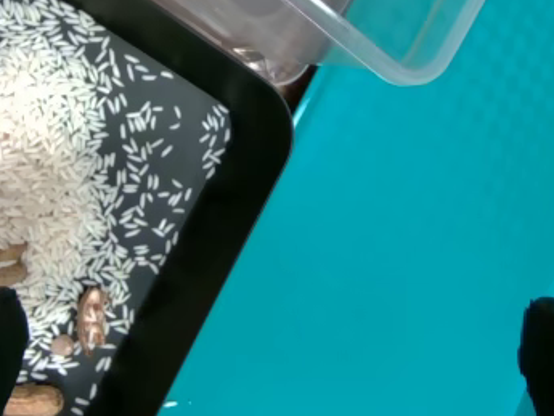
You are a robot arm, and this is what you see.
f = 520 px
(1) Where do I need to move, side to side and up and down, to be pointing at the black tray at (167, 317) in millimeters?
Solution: 47mm left and 105mm down.
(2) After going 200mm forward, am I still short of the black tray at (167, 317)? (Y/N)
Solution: N
